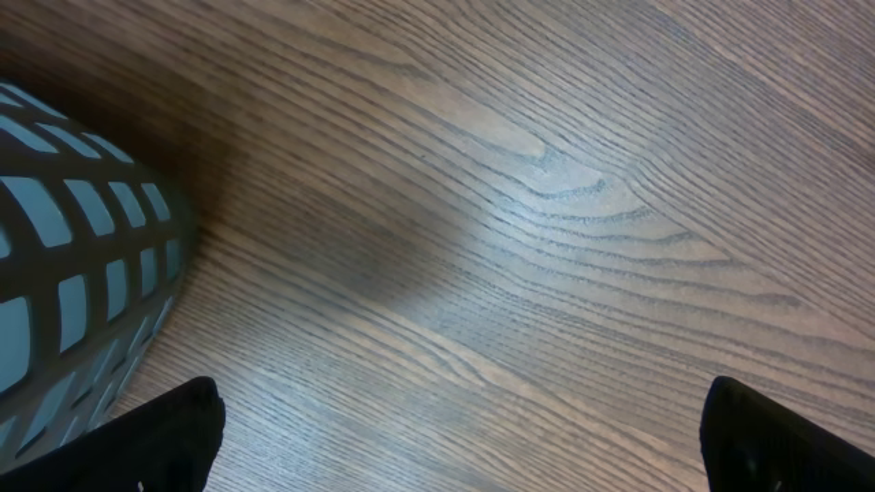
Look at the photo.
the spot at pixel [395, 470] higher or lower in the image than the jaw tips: lower
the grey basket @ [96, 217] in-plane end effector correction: left by 4.2 inches and up by 0.8 inches
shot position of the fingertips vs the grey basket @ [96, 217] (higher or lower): lower
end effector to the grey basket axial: 2.2 inches
